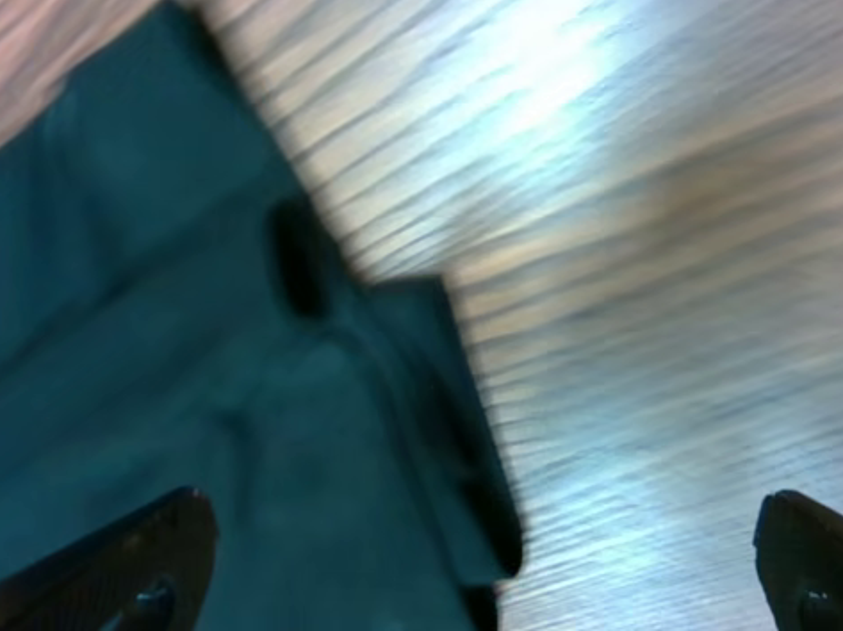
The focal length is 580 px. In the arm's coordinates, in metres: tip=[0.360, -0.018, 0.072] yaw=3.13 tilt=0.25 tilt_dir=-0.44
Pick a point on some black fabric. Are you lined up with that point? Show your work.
Black fabric: at (163, 348)
Where the gripper would land: (549, 340)
Offset right in the image ≈ -0.135 m
Offset up in the image ≈ -0.017 m
Image right, in the arm's axes = (cos(yaw), sin(yaw)) = (cos(3.13), sin(3.13)) = (-1.000, 0.012)
Image up, in the arm's axes = (-sin(yaw), cos(yaw)) = (-0.012, -1.000)
Move = offset right * image right + offset up * image up = -0.135 * (-1.000, 0.012) + (-0.017) * (-0.012, -1.000) = (0.135, 0.015) m
New position = tip + move = (0.360, -0.018) + (0.135, 0.015) = (0.495, -0.003) m
Length of the move = sqrt(0.135^2 + 0.015^2) = 0.136 m
Lined up (within 0.02 m)? 0.136 >= 0.02, so no
